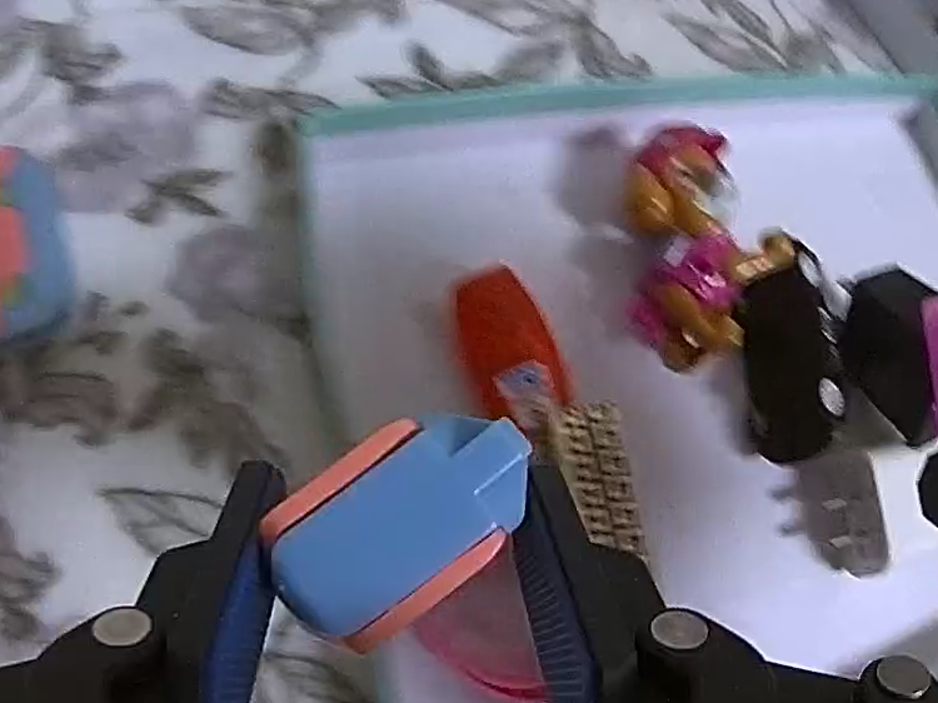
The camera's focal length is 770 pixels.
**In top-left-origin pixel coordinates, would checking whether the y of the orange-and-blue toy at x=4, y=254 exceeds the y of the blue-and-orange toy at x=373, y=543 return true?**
no

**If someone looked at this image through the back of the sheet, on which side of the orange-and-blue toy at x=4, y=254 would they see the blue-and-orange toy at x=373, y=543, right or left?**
left

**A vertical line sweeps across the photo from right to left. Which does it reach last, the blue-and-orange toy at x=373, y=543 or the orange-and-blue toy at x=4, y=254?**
the orange-and-blue toy

